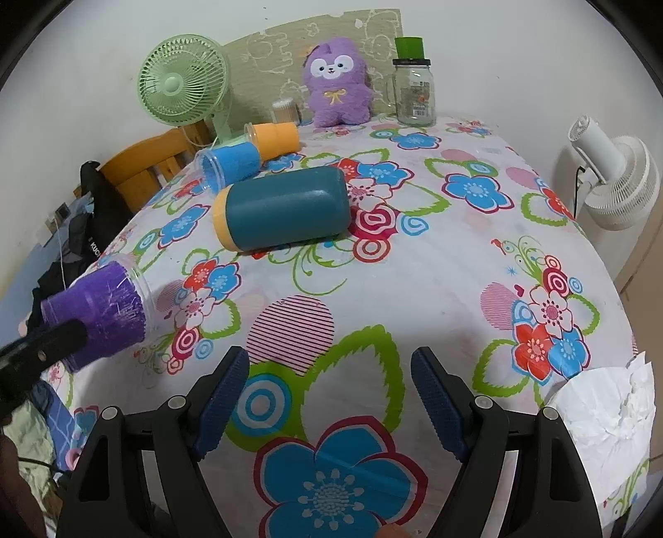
Measured from the camera, the closer of the point at (x=269, y=166) and the point at (x=151, y=251) is the point at (x=151, y=251).
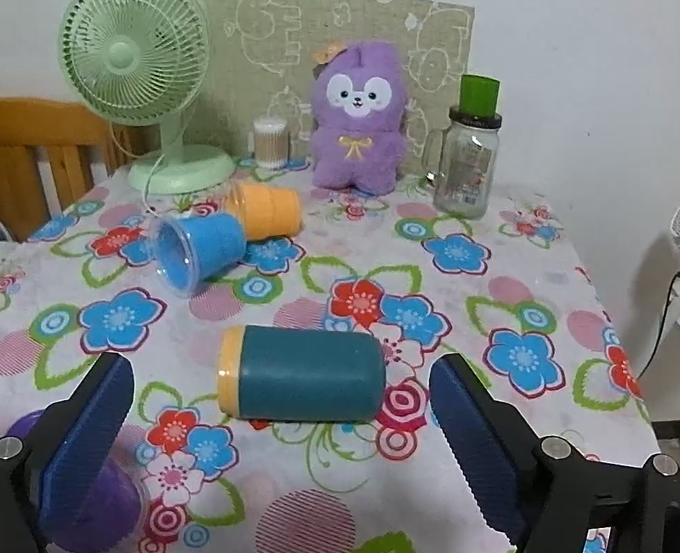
Measured from the camera, the closer of the point at (x=200, y=469) and the point at (x=249, y=287) is the point at (x=200, y=469).
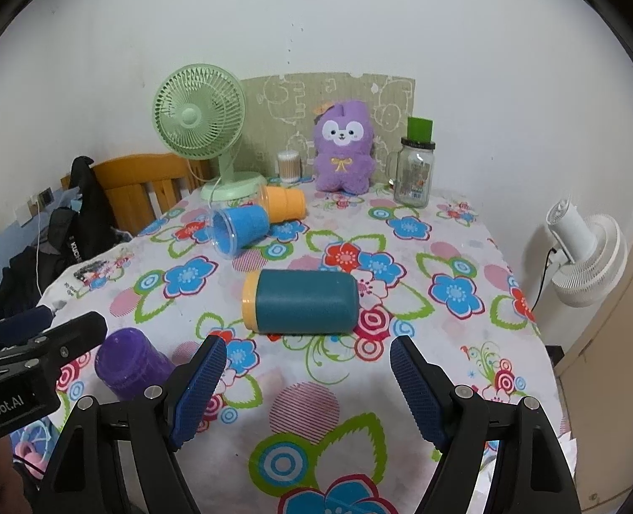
Measured from the camera, the closer of the point at (x=519, y=267) and the point at (x=416, y=221) is the point at (x=416, y=221).
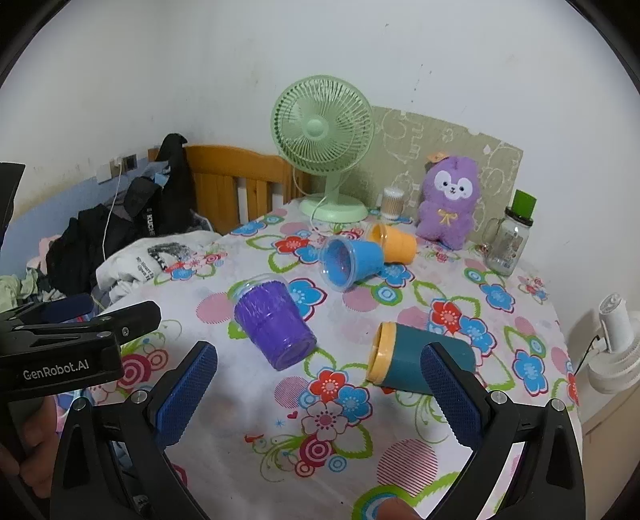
Measured from the camera, the closer of the point at (x=433, y=197) and the point at (x=299, y=475) is the point at (x=299, y=475).
